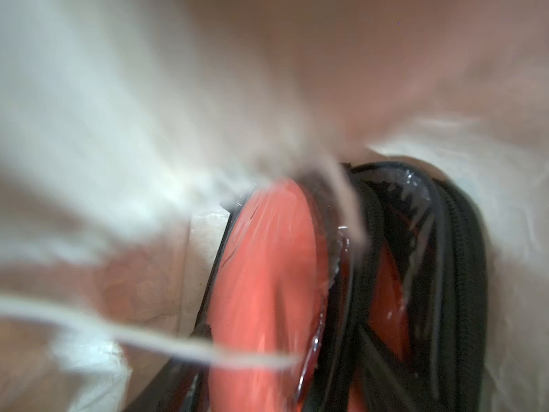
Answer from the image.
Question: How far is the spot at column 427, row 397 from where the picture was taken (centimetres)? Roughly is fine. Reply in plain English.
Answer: The camera sees the spot at column 427, row 397 at a depth of 6 centimetres.

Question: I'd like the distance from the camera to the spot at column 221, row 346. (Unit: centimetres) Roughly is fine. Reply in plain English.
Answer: Measured from the camera, the spot at column 221, row 346 is 12 centimetres away.

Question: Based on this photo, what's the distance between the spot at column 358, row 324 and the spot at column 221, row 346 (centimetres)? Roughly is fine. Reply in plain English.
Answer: A string stretched from the spot at column 358, row 324 to the spot at column 221, row 346 would measure 8 centimetres.

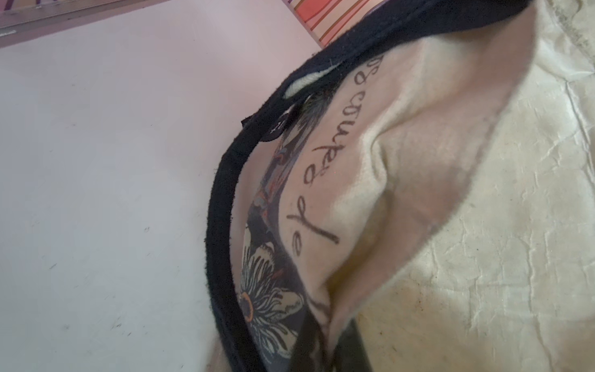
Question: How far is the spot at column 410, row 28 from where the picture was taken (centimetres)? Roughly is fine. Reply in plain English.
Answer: The camera sees the spot at column 410, row 28 at a depth of 8 centimetres.

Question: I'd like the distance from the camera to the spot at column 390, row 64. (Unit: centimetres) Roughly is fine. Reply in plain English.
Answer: Measured from the camera, the spot at column 390, row 64 is 9 centimetres away.

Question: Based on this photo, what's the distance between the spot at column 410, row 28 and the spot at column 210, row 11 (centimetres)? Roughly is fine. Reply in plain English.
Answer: A string stretched from the spot at column 410, row 28 to the spot at column 210, row 11 would measure 33 centimetres.

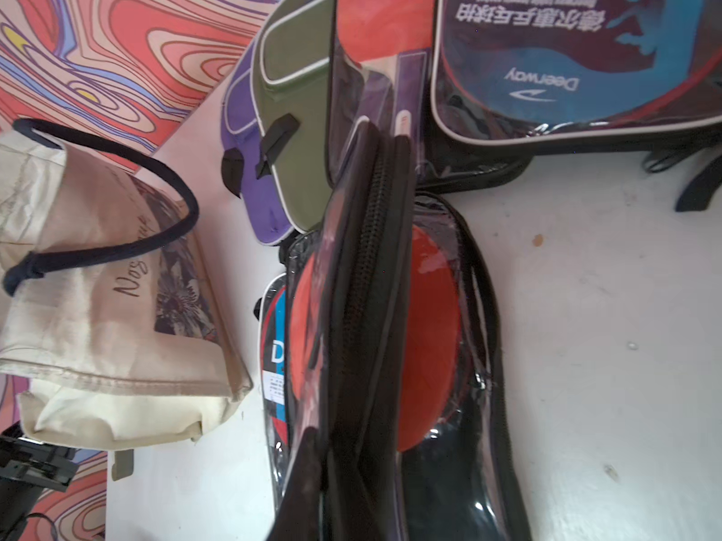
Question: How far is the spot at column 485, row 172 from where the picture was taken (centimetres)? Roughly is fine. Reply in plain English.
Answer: The camera sees the spot at column 485, row 172 at a depth of 23 centimetres.

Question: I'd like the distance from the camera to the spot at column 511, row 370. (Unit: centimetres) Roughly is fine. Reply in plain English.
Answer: Measured from the camera, the spot at column 511, row 370 is 23 centimetres away.

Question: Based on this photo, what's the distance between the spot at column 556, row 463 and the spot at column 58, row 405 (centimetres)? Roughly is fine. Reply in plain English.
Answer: A string stretched from the spot at column 556, row 463 to the spot at column 58, row 405 would measure 43 centimetres.

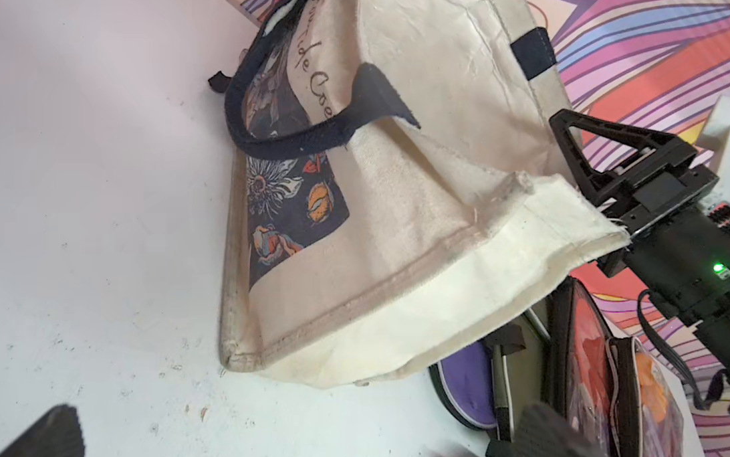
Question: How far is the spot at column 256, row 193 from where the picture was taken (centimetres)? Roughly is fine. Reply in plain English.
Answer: The camera sees the spot at column 256, row 193 at a depth of 34 centimetres.

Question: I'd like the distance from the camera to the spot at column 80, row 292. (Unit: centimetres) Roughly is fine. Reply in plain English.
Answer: Measured from the camera, the spot at column 80, row 292 is 29 centimetres away.

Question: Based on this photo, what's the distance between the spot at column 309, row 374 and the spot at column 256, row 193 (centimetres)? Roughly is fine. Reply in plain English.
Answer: A string stretched from the spot at column 309, row 374 to the spot at column 256, row 193 would measure 13 centimetres.

